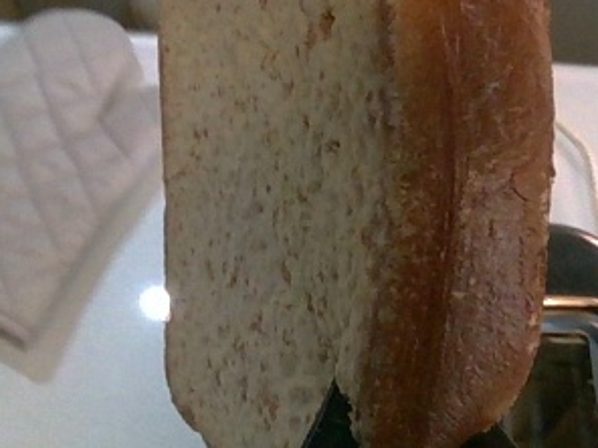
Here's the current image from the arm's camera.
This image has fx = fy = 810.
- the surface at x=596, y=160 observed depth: 605 mm
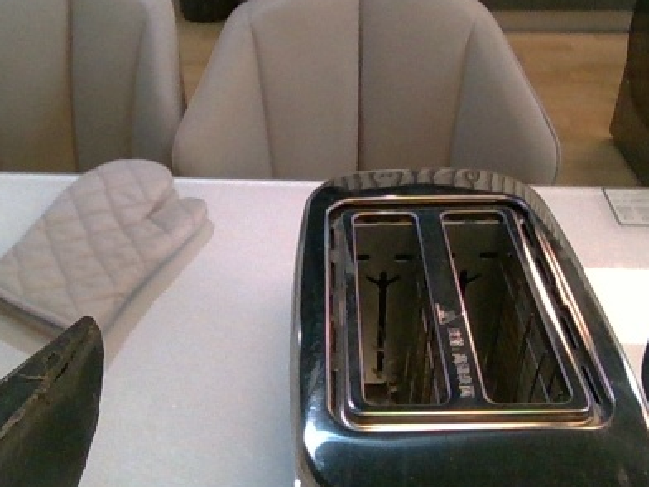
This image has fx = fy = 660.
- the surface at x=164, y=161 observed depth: 895 mm
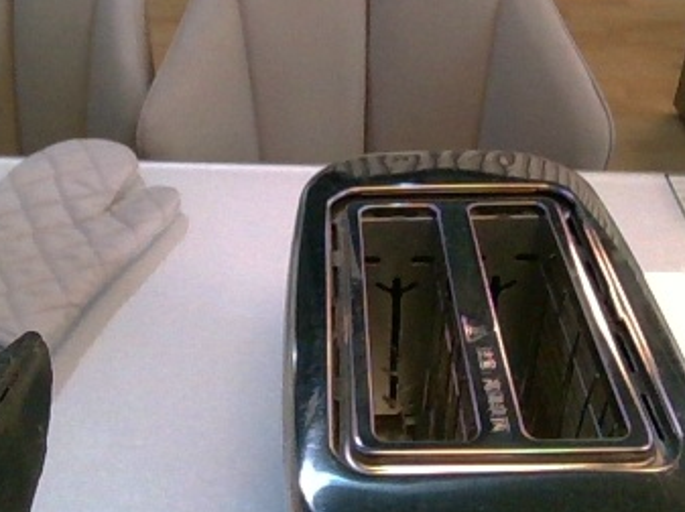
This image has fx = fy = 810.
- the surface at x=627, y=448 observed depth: 286 mm
